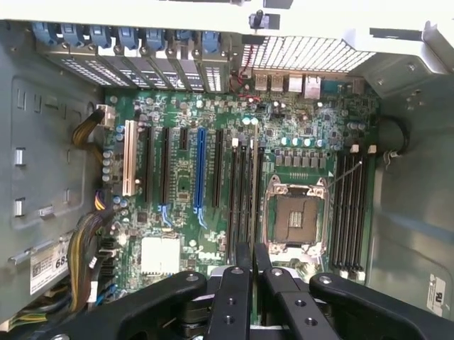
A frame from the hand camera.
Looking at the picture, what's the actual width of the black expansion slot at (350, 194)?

3.7 centimeters

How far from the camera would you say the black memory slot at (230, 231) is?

32.9 centimeters

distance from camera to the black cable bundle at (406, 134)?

27.7 centimeters

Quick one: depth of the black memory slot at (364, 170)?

32.6 centimeters

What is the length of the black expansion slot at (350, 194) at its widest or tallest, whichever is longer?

13.6 centimeters

